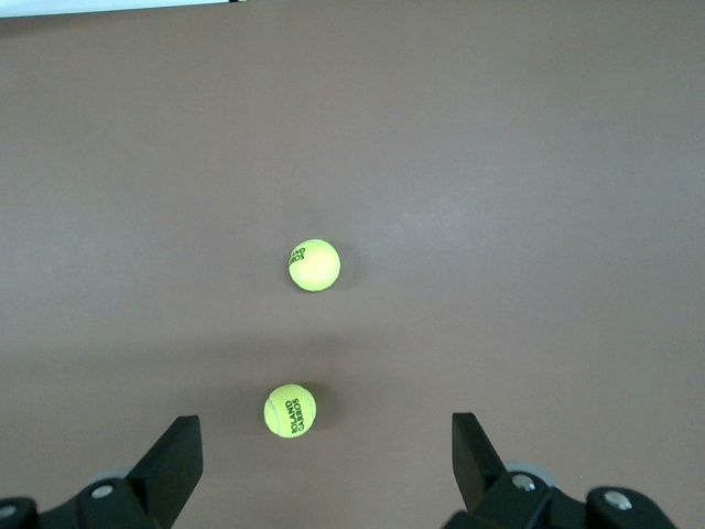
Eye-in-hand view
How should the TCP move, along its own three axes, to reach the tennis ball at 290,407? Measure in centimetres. 7cm left, then 16cm down, then 36cm forward
